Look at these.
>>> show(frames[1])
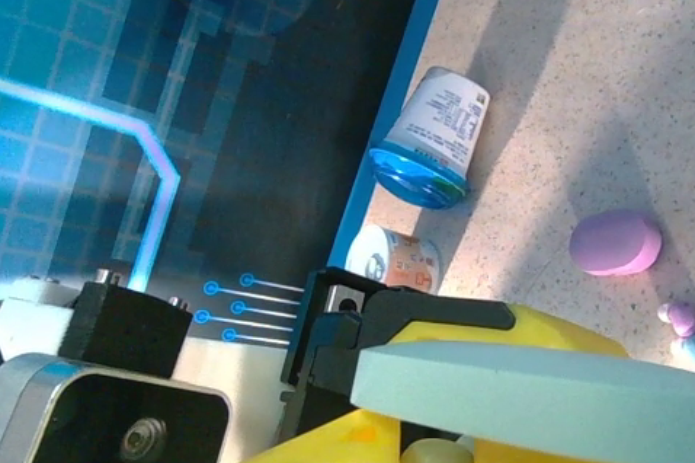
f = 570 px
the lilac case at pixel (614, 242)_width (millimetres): 42
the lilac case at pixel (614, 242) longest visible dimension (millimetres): 61
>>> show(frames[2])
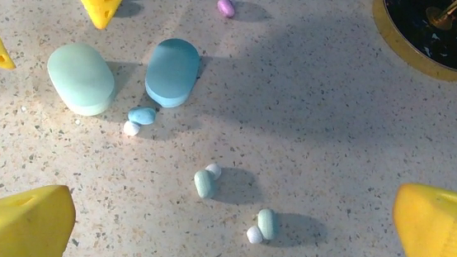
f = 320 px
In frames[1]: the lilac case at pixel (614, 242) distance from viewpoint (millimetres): 364
